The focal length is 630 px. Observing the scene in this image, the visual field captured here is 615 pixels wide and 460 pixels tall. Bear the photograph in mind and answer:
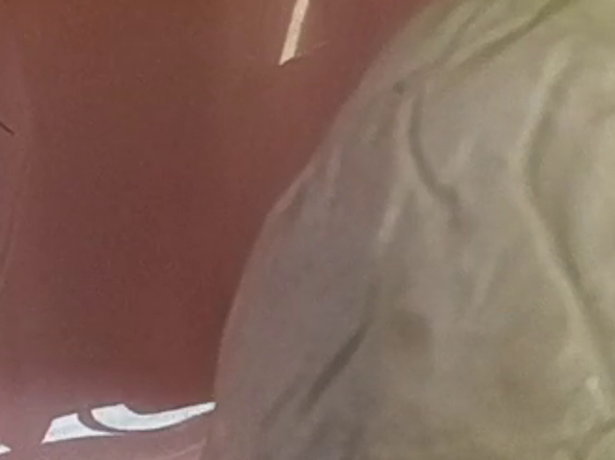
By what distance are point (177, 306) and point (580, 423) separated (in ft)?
0.33

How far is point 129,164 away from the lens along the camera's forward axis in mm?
130

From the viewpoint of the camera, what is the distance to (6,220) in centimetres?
12.9

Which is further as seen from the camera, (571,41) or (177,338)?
(177,338)

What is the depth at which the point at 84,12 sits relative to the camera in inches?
4.88

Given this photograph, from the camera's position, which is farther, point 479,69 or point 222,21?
point 222,21

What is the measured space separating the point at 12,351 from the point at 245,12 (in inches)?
3.62

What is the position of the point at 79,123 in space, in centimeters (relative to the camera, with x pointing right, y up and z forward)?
(-4.9, 2.2, 12.8)

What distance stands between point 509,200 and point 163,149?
0.10 meters

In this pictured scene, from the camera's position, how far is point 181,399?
0.14m

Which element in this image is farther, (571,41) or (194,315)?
(194,315)

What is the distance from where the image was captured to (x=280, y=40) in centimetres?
13.0

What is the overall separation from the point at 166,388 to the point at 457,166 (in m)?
0.11

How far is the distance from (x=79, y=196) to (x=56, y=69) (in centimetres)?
2.8

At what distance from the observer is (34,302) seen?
132 millimetres

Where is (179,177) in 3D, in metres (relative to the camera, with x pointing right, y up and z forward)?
(-0.027, 0.011, 0.132)

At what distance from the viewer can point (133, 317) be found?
0.444ft

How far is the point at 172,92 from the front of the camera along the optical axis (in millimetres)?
129

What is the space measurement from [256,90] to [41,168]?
0.05 m

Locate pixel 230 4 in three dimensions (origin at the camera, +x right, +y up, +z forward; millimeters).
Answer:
(-17, 48, 127)

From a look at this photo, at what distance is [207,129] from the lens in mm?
131
